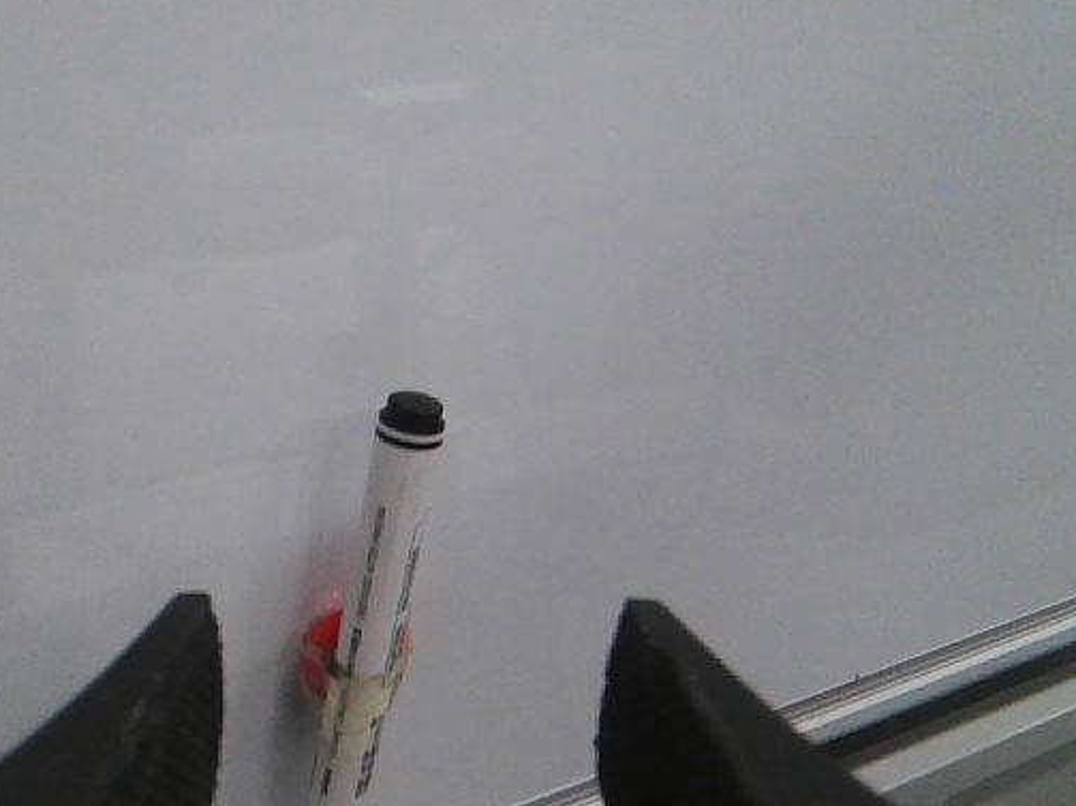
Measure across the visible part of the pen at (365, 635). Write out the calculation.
Actual size ≈ 1.5 cm
Edge pixels: (340, 631), (403, 643)
Apparent size = sqrt((403 - 340)^2 + (643 - 631)^2) = 64 px
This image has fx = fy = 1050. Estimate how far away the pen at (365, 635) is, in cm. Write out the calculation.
Depth = focal length * actual size / apparent size = 1050 * 1.5 / 64 = 24.6 cm
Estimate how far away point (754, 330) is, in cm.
29.1
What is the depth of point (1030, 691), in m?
0.43
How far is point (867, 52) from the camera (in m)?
0.27
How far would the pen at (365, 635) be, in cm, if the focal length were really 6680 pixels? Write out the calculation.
Depth = focal length * actual size / apparent size = 6680 * 1.5 / 64 = 156.6 cm
